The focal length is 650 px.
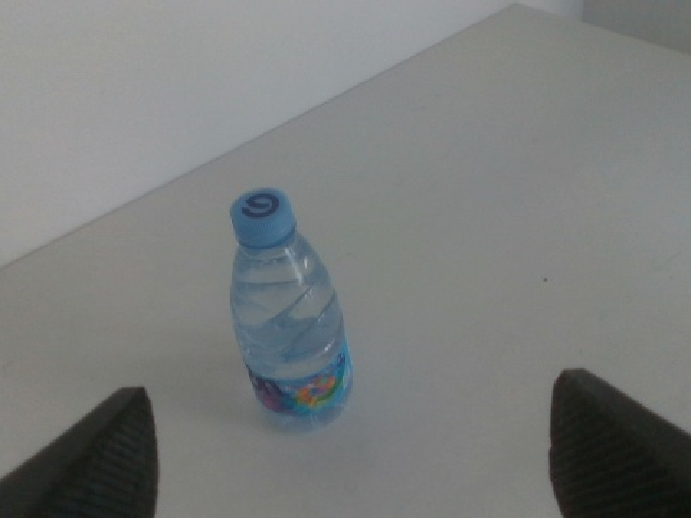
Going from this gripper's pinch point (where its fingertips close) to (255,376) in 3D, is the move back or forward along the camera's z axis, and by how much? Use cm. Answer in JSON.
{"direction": "forward", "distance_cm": 27.7}

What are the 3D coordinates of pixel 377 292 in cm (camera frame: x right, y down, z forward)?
(2.5, 2.6, 50.2)

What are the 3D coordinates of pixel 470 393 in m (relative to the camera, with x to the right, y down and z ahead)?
(0.081, 0.088, 0.426)

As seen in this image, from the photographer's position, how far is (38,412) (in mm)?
459

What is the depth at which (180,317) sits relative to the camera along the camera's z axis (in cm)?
51.1

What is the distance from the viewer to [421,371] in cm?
44.3

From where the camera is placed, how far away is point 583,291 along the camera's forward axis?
0.478 meters

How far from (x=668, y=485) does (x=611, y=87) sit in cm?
67.1

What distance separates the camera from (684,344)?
433 millimetres

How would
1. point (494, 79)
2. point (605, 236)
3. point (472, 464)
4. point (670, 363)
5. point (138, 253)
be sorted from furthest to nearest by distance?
1. point (494, 79)
2. point (138, 253)
3. point (605, 236)
4. point (670, 363)
5. point (472, 464)

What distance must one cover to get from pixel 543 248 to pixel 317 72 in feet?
1.060

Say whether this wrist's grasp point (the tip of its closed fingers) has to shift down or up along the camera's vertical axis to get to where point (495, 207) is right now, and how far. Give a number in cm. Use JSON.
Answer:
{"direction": "up", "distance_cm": 7.5}

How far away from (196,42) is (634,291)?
0.424m

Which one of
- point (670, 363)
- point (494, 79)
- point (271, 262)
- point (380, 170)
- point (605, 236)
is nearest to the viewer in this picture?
point (271, 262)

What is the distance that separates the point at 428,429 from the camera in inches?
16.14

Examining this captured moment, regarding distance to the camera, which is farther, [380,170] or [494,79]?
[494,79]

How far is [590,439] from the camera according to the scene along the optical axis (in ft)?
0.340

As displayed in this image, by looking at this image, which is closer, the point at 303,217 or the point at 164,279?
the point at 164,279

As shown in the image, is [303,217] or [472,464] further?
[303,217]

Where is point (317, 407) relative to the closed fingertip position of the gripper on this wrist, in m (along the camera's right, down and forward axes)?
(-0.020, 0.062, 0.289)

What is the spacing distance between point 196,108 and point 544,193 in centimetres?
33.3

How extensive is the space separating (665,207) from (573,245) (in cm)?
8.8

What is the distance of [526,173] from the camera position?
1.933ft

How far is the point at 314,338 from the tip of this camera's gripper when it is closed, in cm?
24.9

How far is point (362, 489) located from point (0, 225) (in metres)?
0.396

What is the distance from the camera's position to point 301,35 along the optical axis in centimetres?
66.1

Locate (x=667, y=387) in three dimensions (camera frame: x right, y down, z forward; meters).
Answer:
(0.200, 0.080, 0.411)
